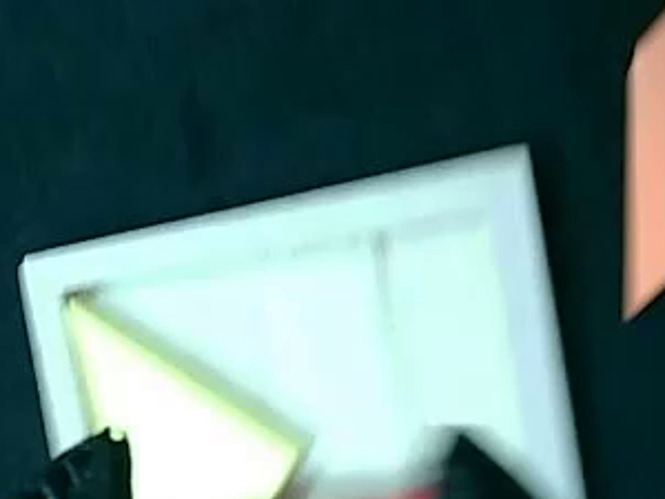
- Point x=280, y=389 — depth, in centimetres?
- 24.3 cm
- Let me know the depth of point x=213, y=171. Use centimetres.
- 24.2 cm
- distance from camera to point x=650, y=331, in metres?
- 0.221 m
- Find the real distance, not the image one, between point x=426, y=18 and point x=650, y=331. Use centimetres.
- 8.1 cm
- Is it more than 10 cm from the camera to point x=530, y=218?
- yep
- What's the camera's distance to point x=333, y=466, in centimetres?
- 24.2 cm
